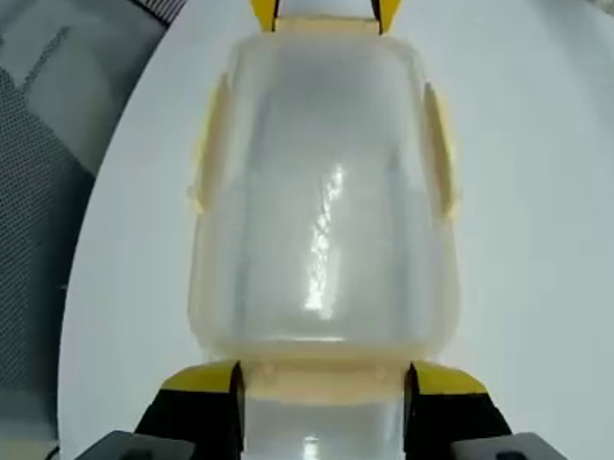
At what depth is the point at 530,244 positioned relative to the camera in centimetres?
20.9

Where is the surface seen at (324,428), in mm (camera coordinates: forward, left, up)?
(180, -10, -125)

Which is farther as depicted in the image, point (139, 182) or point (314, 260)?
point (139, 182)

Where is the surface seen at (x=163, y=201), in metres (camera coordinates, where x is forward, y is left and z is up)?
(0.235, 0.109, 0.021)

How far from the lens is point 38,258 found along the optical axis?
217 mm

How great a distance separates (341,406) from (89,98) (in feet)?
1.15

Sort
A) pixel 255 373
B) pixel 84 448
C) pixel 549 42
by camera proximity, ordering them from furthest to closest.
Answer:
pixel 549 42 > pixel 84 448 > pixel 255 373

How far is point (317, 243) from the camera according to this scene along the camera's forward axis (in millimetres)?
179

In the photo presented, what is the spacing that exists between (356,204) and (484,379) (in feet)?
0.48

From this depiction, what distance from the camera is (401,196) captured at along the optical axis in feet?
0.61

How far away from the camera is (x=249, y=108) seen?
0.20 m

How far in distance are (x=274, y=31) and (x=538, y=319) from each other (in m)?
0.26

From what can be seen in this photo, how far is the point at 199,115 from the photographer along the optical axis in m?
0.26

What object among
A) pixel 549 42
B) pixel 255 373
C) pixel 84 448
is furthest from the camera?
pixel 549 42

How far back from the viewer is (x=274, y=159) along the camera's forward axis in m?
0.19

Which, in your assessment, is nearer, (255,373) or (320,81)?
(255,373)

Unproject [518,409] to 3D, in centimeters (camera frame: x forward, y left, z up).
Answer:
(17.2, -14.8, -12.9)

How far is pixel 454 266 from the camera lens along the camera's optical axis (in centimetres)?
20.5

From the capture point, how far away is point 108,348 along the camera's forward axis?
0.660 feet

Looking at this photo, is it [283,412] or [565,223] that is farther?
[565,223]

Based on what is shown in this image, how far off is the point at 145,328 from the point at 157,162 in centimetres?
13.1

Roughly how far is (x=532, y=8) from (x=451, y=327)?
0.46 metres

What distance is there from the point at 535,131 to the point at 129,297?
368 millimetres
